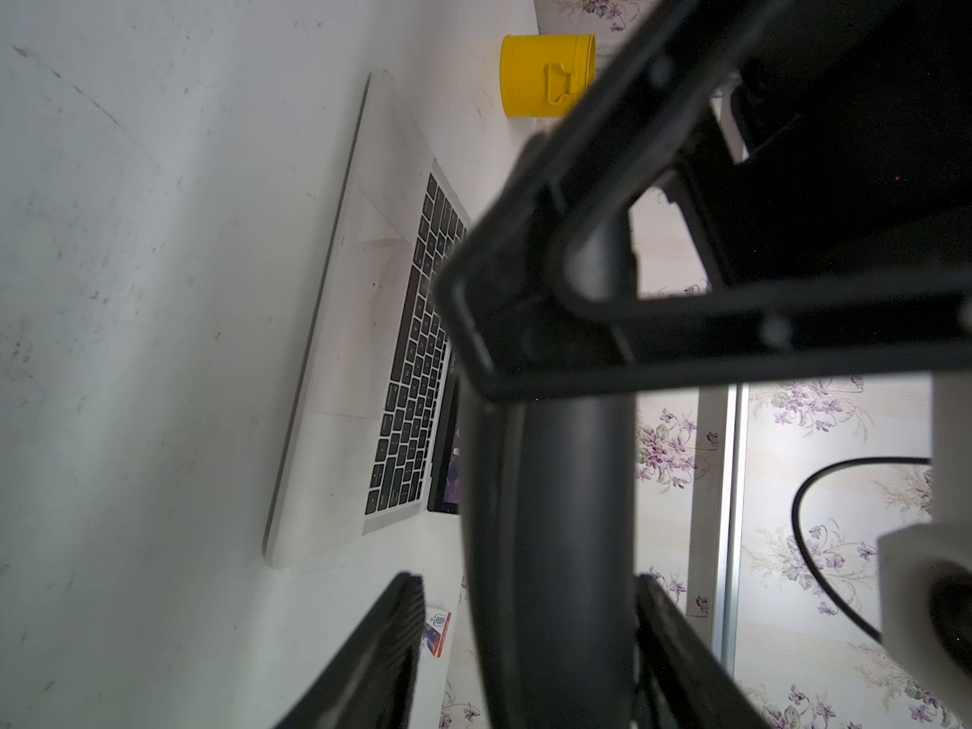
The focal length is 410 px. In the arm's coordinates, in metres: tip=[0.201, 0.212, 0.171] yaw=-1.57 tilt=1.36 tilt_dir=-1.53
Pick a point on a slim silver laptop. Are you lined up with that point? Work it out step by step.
Slim silver laptop: pixel (357, 462)
Spot straight below the gripper: (519, 594)
Offset right in the picture ≈ 0.146 m (as if seen from straight overhead; perspective puts the point's pixel left of the landing spot)
Offset up in the picture ≈ -0.099 m (as if seen from straight overhead; perspective puts the point's pixel above the landing spot)
Picture right, in the arm's axes = (cos(yaw), sin(yaw)) = (cos(-1.57), sin(-1.57)) = (0.001, -1.000)
Picture up, in the arm's axes = (-sin(yaw), cos(yaw)) = (1.000, 0.001)
Move = offset right · picture right + offset up · picture up = 0.146 · (0.001, -1.000) + (-0.099) · (1.000, 0.001) = (-0.099, -0.146) m
Goal = tip + move = (0.201, 0.212) + (-0.099, -0.146) = (0.102, 0.066) m
Distance to move = √((-0.099)² + (-0.146)²) = 0.176 m
Lined up (within 0.02 m)? 0.176 ≥ 0.02, so no
